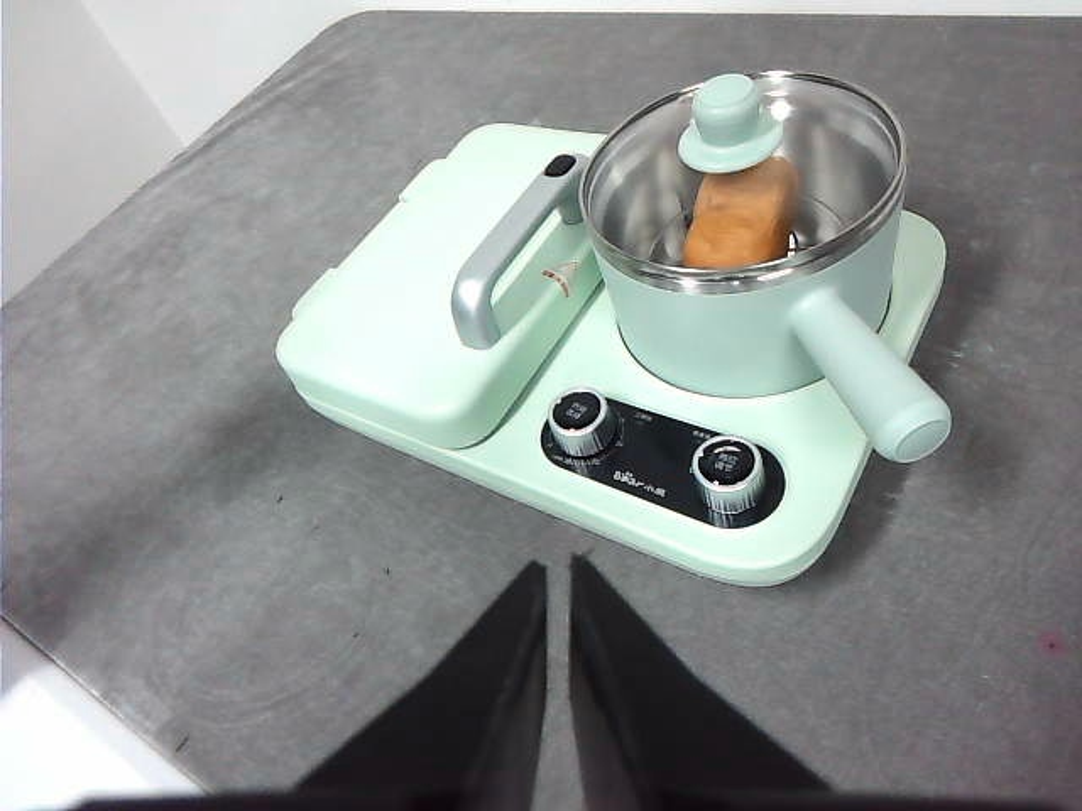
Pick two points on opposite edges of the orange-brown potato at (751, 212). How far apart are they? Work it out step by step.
Actual span ≈ 5.0 cm
Endpoints: (694, 212), (793, 212)
Span in the image = 793 - 694 = 99 px
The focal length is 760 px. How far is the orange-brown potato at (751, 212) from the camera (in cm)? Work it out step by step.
Depth = focal length * actual span / span in the image = 760 * 5.0 / 99 = 38.4 cm
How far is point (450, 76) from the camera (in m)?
0.84
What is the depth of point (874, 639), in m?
0.37
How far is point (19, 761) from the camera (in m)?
0.45
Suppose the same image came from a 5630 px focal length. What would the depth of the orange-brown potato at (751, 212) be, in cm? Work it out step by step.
Depth = focal length * actual span / span in the image = 5630 * 5.0 / 99 = 284.3 cm
